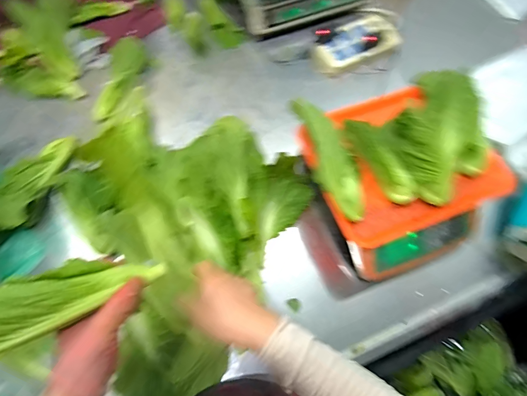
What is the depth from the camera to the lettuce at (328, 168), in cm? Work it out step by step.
Edges: (311, 103), (352, 221)
True size across the view: about 18.9 cm
Apparent size = sqrt((352 - 311)^2 + (221 - 103)^2) = 125 px
Focal length: about 320 px
Depth = focal length * true size / apparent size = 320 * 18.9 / 125 = 48.4 cm
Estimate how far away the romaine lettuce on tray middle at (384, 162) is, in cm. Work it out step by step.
Edges: (352, 120), (406, 204)
True size across the view: about 15.9 cm
Apparent size = sqrt((406 - 352)^2 + (204 - 120)^2) = 100 px
Depth = focal length * true size / apparent size = 320 * 15.9 / 100 = 50.9 cm
